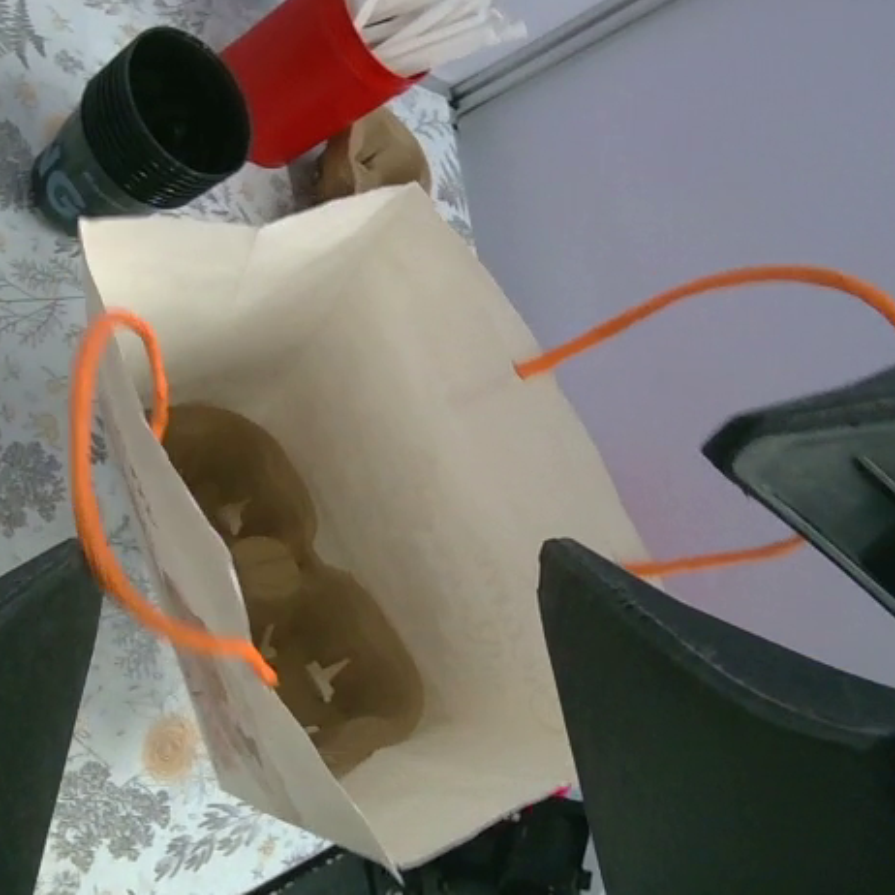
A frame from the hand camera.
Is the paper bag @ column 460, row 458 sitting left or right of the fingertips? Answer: Right
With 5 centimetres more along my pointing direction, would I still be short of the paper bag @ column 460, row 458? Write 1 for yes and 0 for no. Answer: 1
